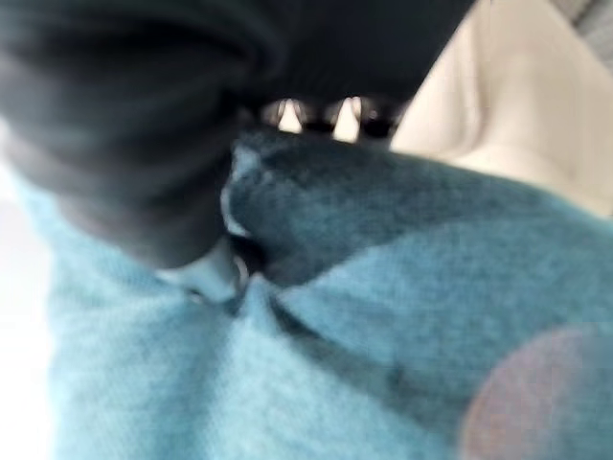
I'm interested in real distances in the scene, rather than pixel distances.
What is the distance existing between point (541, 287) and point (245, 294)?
87mm

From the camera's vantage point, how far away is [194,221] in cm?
6.6

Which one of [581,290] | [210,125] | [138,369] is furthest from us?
[138,369]

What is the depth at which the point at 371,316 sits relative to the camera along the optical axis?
0.299ft

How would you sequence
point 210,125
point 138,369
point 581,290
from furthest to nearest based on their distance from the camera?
1. point 138,369
2. point 581,290
3. point 210,125

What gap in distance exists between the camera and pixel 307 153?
0.10 metres

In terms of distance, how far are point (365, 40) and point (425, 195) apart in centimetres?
4.5

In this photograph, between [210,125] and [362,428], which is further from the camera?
[362,428]

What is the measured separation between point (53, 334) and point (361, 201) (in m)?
0.12

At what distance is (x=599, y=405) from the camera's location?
0.243 ft

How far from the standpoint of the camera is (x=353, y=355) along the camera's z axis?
0.09m

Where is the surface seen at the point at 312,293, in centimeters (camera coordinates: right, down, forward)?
(0.7, 1.6, 9.7)

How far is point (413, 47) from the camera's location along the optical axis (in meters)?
0.07

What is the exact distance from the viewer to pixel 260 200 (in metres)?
0.10

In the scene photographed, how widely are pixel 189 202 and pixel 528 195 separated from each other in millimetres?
93

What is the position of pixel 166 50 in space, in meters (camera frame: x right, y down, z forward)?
(-0.017, -0.026, 0.041)

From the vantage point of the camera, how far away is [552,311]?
0.272 ft

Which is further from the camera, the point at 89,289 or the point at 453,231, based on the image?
the point at 89,289

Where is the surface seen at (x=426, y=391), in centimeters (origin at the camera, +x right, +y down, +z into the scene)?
(3.8, 4.2, 8.6)

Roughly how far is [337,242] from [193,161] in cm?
5.2

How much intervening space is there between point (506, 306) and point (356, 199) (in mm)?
51

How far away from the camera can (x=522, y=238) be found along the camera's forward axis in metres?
0.08

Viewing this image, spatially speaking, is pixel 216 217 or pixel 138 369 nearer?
pixel 216 217
